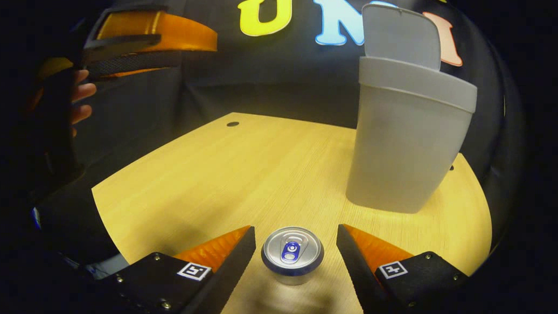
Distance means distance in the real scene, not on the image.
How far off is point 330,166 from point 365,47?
0.352m

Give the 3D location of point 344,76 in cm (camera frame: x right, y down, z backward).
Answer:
(23.6, -34.3, -54.4)

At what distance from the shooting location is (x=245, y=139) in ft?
1.898

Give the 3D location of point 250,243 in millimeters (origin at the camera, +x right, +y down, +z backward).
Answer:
(-27, 87, -134)

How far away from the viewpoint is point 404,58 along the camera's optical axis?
0.241m

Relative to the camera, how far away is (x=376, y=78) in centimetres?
16.6

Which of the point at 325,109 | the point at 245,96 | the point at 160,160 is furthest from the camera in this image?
the point at 245,96

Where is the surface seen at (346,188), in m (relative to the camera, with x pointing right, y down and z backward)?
(0.136, 0.074, -0.323)

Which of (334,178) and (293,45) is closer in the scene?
(334,178)

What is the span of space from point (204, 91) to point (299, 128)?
0.548 meters

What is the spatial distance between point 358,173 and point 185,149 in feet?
1.795

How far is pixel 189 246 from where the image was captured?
23.6 cm

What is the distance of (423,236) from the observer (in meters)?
0.203

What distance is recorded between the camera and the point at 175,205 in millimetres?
324

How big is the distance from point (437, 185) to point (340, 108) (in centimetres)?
51.2

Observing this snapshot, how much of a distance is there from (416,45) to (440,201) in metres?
0.431

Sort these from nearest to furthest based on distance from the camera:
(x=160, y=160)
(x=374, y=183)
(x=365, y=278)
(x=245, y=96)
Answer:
1. (x=365, y=278)
2. (x=374, y=183)
3. (x=160, y=160)
4. (x=245, y=96)

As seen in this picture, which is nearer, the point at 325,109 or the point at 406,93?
the point at 406,93

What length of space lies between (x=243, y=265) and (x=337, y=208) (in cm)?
24.3

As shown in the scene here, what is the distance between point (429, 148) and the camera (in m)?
0.173

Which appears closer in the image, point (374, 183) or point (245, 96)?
point (374, 183)

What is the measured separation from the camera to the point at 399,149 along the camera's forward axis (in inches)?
7.91

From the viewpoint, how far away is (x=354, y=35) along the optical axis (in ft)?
1.403
